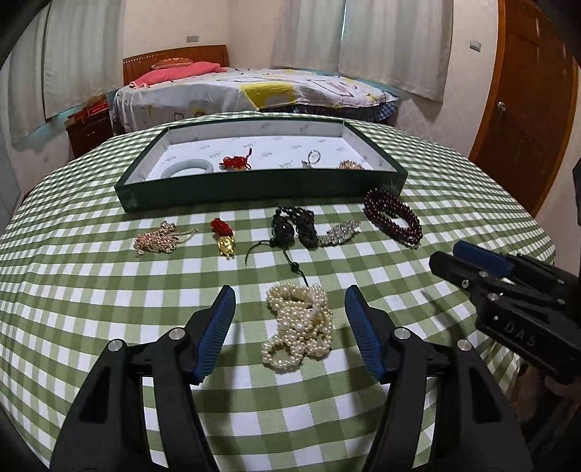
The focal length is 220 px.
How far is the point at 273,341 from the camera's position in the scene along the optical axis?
0.116m

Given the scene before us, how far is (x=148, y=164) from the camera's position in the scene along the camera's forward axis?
0.829ft

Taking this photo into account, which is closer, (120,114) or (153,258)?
(153,258)

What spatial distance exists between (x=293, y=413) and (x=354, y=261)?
121mm

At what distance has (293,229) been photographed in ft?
0.596

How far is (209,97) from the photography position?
604 mm

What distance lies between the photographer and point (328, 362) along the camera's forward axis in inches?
4.45

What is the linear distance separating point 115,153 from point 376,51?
176.8 centimetres

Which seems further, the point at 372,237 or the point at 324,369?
the point at 372,237

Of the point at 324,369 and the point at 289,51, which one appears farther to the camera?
the point at 289,51

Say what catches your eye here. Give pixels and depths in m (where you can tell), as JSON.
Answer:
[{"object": "black bead pendant", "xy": [291, 227], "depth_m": 0.181}, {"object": "crystal brooch", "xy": [340, 232], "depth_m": 0.187}, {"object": "red knot", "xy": [236, 162], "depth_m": 0.255}, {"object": "pale bangle", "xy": [188, 165]}, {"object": "green tray", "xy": [261, 187], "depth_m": 0.211}, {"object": "bed", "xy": [254, 91], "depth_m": 0.557}]

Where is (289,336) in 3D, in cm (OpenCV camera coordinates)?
(-0.1, 5.6, 11.5)

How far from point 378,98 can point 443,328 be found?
4.946 feet

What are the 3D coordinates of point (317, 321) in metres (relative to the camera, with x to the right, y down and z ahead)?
(0.015, 0.050, 0.121)

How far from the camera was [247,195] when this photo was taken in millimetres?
215

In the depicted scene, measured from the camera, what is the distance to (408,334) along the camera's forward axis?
0.072m

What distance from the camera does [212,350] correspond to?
0.252 ft

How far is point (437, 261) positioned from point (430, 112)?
1.745 m
